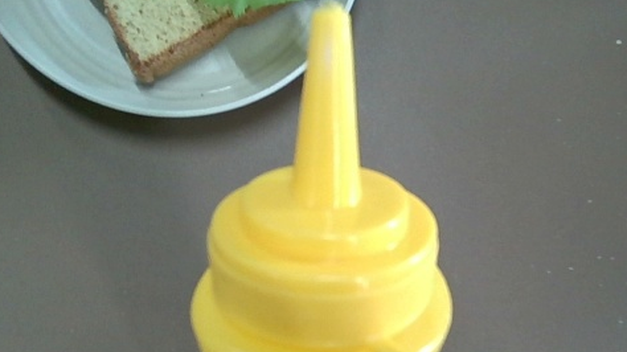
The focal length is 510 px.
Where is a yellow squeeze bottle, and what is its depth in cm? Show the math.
Position in the image: (323, 273)
Edge pixels: (207, 235), (438, 350)
Size in pixels = √((438 - 207)² + (350 - 235)²) = 258 px
Physical size ≈ 4.0 cm
Distance from the camera = focal length × physical size / size in pixels = 510 × 4.0 / 258 = 7.9 cm
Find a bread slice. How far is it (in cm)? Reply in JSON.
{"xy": [164, 27], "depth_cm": 26.1}
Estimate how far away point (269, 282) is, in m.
0.074
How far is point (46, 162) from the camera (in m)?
0.273
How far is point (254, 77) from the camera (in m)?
0.281
